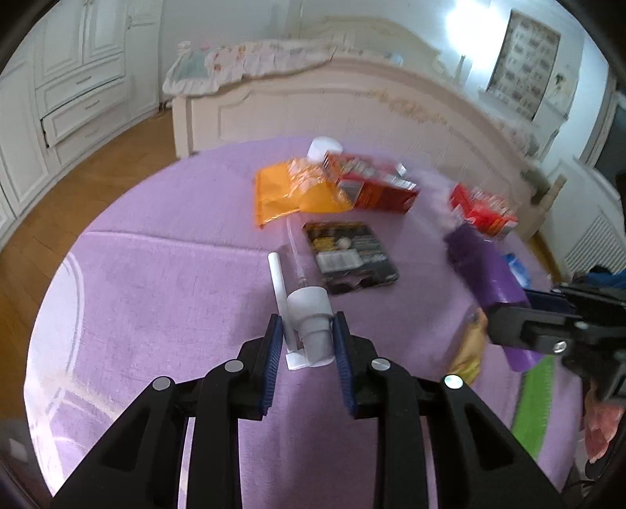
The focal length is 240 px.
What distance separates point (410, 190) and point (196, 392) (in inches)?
8.81

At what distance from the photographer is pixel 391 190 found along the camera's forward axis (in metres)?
0.203

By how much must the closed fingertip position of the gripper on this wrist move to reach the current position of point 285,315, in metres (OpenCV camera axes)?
(-0.012, -0.006, -0.004)

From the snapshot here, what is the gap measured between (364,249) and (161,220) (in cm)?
15.9

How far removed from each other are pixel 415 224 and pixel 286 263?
0.140 m

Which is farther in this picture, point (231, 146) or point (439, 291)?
point (231, 146)

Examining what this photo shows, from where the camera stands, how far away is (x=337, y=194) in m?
0.182

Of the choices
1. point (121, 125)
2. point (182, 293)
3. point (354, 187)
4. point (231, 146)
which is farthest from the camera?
point (121, 125)

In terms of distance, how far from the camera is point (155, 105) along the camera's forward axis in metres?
1.632

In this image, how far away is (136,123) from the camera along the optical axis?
151.0 cm

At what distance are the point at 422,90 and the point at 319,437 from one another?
0.977 m

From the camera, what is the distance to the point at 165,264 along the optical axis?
5.47 inches

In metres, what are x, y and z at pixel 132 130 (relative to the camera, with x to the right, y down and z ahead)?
(-1.508, -1.130, 1.437)

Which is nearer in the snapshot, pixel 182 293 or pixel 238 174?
pixel 182 293

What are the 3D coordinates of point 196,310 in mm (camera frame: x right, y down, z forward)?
(-64, 28, 127)

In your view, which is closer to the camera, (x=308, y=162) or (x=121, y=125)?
(x=308, y=162)

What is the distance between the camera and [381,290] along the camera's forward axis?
0.163 meters

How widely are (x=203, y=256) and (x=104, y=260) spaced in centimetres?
7.8

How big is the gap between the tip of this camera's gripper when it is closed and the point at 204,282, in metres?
0.068

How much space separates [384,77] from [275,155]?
2.385 ft

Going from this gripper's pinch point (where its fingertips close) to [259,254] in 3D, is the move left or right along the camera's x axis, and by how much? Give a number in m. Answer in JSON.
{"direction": "left", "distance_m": 0.033}

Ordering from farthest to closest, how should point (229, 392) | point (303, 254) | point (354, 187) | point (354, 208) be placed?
1. point (354, 208)
2. point (354, 187)
3. point (303, 254)
4. point (229, 392)

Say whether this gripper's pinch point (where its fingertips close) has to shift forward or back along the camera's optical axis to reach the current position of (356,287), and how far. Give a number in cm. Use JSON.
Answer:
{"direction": "forward", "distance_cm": 2.7}

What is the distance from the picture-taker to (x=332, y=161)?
0.201 metres

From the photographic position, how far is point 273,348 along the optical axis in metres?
0.098

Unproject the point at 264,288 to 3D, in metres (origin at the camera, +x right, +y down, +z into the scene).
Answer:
(-0.027, 0.016, 0.146)

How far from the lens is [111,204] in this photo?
0.157 meters
